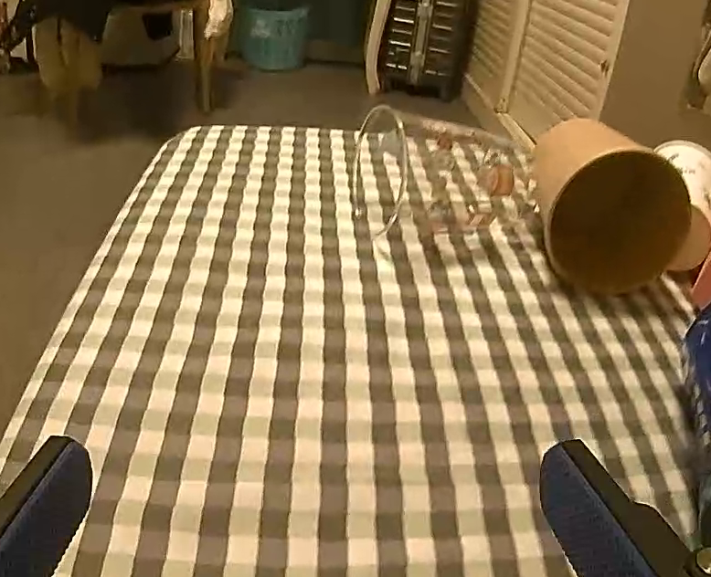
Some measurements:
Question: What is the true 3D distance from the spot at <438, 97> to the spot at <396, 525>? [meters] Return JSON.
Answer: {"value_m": 2.316}

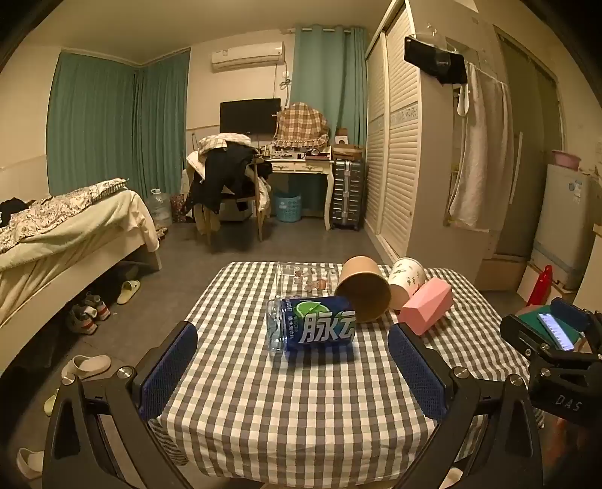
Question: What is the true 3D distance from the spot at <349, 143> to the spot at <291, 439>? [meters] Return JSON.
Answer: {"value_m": 2.713}

